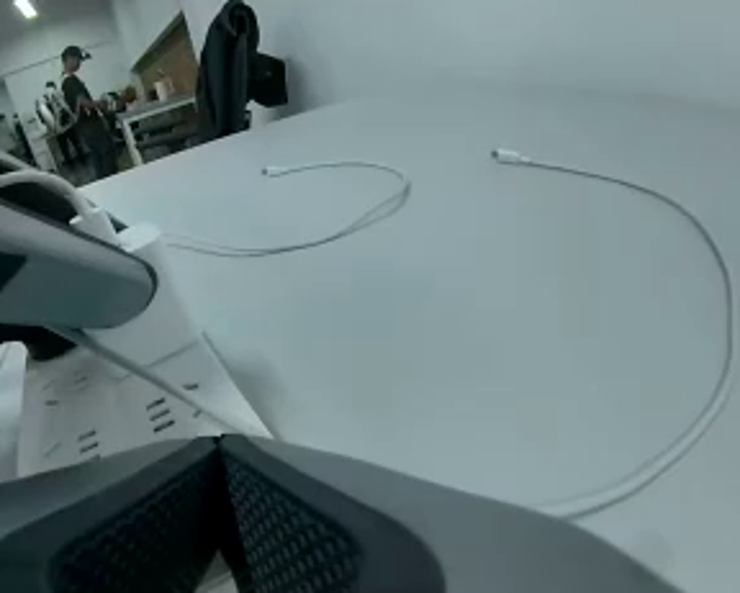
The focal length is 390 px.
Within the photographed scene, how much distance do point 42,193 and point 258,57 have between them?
1.707 m

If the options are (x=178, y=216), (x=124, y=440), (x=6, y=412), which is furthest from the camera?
(x=178, y=216)

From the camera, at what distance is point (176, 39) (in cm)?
307.2

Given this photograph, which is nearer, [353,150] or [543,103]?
[353,150]

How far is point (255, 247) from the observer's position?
0.292 m

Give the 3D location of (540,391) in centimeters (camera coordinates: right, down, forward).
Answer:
(7.2, 3.9, 16.6)

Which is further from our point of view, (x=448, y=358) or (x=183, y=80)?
(x=183, y=80)

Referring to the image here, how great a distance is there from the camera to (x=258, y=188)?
412 mm

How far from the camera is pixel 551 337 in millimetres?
191

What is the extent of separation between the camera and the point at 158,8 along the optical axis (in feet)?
8.695

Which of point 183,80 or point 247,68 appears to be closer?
point 247,68

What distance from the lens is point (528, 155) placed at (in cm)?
39.8

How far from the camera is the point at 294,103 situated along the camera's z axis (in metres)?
1.802

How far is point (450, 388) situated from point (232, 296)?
0.472 feet

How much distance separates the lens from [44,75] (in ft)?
10.095

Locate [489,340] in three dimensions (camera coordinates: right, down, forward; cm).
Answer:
(5.7, 2.1, 19.4)

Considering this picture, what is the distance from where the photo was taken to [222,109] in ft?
4.562

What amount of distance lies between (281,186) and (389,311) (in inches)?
10.10

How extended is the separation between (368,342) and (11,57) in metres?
5.933

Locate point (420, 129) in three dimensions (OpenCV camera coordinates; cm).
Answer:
(8.1, -23.5, 54.2)

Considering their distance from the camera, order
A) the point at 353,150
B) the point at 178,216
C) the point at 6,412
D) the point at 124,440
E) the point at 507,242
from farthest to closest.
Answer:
1. the point at 353,150
2. the point at 178,216
3. the point at 507,242
4. the point at 6,412
5. the point at 124,440

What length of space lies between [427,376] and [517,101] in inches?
24.90

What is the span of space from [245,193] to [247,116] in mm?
1311
